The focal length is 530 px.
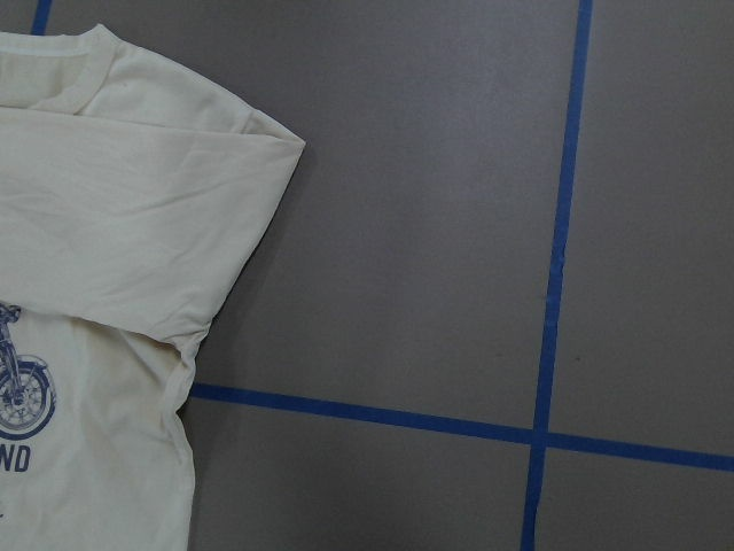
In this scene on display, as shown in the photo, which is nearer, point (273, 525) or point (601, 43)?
point (273, 525)

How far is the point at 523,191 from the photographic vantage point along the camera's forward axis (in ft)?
1.26

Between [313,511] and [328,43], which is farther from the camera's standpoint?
[328,43]

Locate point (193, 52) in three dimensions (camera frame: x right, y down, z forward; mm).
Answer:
(-129, -164, 392)

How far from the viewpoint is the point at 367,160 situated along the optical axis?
0.38 meters

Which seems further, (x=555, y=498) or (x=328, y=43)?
(x=328, y=43)

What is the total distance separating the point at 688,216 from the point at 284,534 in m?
0.36

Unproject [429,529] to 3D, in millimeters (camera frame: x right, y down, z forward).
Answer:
(41, 170, 352)

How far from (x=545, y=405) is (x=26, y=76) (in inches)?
17.30

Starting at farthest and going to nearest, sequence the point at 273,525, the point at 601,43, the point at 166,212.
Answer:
1. the point at 601,43
2. the point at 166,212
3. the point at 273,525

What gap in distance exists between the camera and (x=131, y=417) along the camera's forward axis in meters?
0.35

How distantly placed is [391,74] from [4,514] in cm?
40.1

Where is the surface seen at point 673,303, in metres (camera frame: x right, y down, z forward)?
(0.216, 0.021, 0.375)

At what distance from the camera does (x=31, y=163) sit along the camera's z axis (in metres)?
0.38

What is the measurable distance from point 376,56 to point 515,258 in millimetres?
181

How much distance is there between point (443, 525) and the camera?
1.157 feet

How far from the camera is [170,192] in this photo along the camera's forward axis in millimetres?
376

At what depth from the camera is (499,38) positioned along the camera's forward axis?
0.40m

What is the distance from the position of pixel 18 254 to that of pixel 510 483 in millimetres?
371

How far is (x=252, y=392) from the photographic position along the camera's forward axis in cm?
36.0

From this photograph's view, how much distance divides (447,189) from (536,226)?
6.8cm

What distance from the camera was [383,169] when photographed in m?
0.38

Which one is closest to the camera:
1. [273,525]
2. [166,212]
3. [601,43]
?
[273,525]
